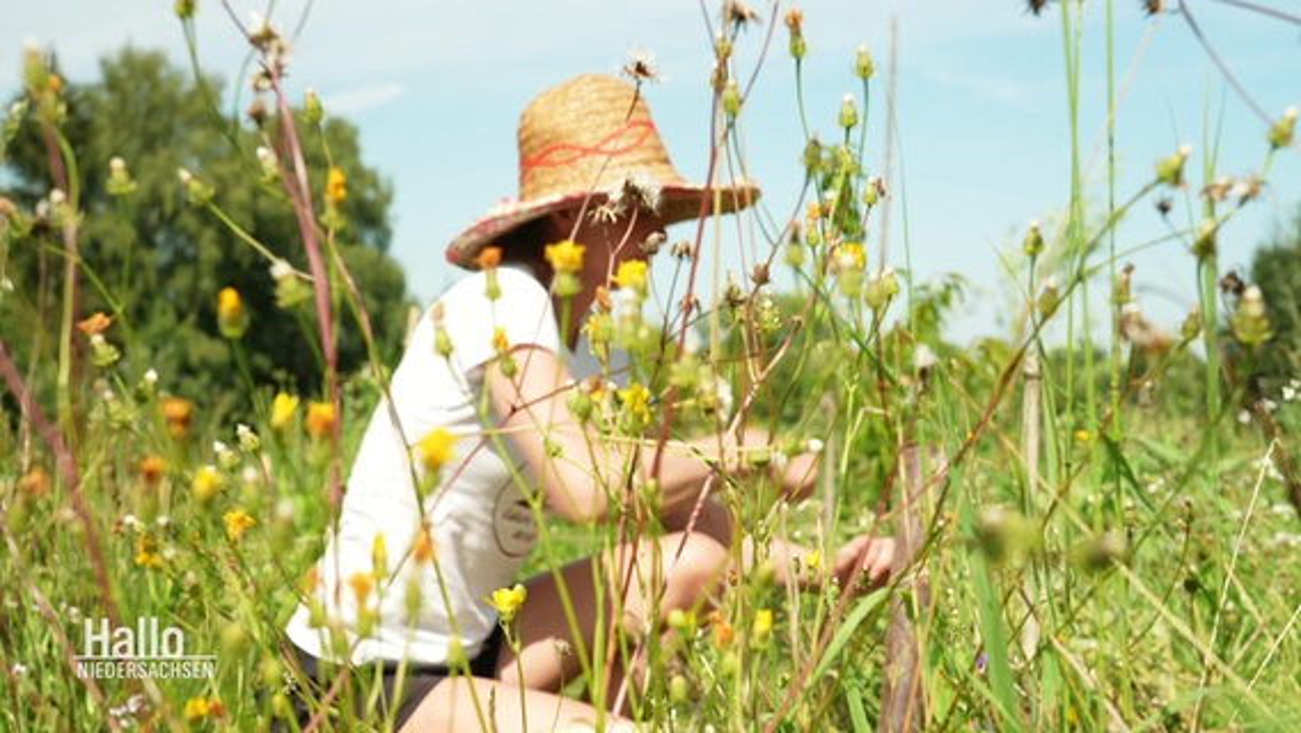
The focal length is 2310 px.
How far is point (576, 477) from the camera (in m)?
2.33
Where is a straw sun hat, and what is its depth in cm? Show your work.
Position in the image: (594, 166)
Endpoints: (447, 246), (754, 186)
Size in pixels = sqrt((754 - 447)**2 + (246 - 186)**2) = 313 px
Actual size ~ 35.5 cm
Distance from the camera = focal length * actual size / size in pixels = 2310 * 35.5 / 313 = 262.0 cm
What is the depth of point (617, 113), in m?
2.63
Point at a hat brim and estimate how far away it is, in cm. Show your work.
Position in the image: (534, 209)
Endpoints: (447, 243), (759, 191)
Size in pixels = sqrt((759 - 447)**2 + (243 - 191)**2) = 316 px
Actual size ~ 36.5 cm
Distance from the camera = focal length * actual size / size in pixels = 2310 * 36.5 / 316 = 266.8 cm
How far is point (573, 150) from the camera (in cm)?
261.3
